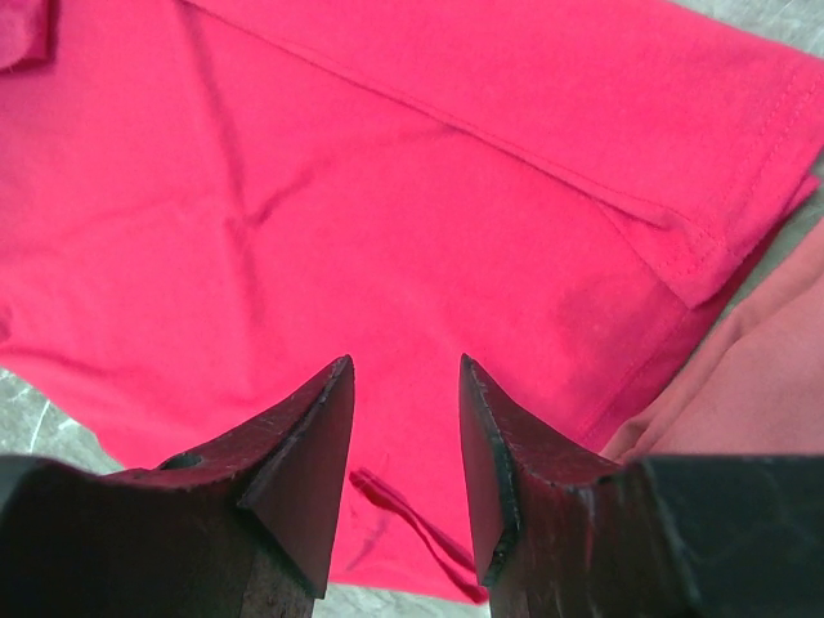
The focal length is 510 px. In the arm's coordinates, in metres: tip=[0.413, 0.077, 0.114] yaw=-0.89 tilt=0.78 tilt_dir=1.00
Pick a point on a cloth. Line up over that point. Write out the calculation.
Cloth: pixel (255, 189)
Spot straight below the gripper: (475, 317)
Gap right in the image ≈ -0.118 m
Gap up in the image ≈ 0.063 m
Image right, in the arm's axes = (cos(yaw), sin(yaw)) = (cos(-0.89), sin(-0.89)) = (0.629, -0.777)
Image up, in the arm's axes = (-sin(yaw), cos(yaw)) = (0.777, 0.629)
Move = gap right * image right + gap up * image up = -0.118 * (0.629, -0.777) + 0.063 * (0.777, 0.629) = (-0.025, 0.131) m
Target = tip + move = (0.413, 0.077) + (-0.025, 0.131) = (0.388, 0.208) m
Distance to move = sqrt((-0.025)^2 + 0.131^2) = 0.133 m
Lined up already (within 0.02 m)? 0.133 >= 0.02, so no
